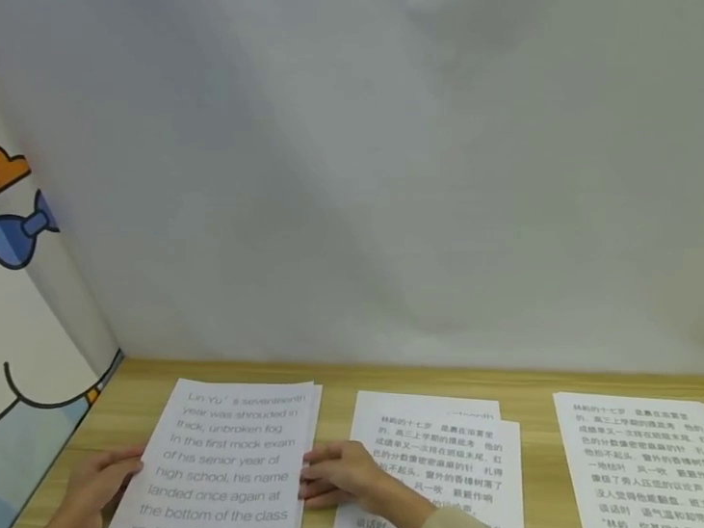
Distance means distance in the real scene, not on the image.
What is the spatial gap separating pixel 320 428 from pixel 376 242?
30.1cm

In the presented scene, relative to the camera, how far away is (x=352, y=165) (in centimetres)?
61.1

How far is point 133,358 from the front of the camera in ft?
2.668

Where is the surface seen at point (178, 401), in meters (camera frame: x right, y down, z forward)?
(-0.254, 0.222, 0.712)

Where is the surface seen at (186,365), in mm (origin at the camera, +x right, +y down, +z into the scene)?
(-266, 182, 788)

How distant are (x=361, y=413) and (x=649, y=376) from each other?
46.3cm

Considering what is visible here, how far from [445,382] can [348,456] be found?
0.789ft

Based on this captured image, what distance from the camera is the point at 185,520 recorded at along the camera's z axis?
1.860 ft

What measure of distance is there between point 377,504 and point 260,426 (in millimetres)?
248

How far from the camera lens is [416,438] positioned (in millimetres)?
660

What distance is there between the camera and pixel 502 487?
1.933ft

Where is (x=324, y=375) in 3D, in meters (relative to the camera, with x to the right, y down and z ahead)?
(-0.042, 0.193, 0.751)

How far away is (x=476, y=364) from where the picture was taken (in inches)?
29.32

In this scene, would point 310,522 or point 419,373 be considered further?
point 419,373

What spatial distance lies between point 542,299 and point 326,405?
357 millimetres

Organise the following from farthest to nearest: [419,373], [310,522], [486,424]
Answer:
1. [419,373]
2. [486,424]
3. [310,522]

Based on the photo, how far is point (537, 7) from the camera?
515 millimetres

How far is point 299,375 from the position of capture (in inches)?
29.66

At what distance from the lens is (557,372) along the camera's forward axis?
74.9 centimetres

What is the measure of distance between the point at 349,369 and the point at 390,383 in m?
0.069

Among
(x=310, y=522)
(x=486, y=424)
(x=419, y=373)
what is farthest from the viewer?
(x=419, y=373)

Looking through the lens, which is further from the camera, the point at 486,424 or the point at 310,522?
the point at 486,424
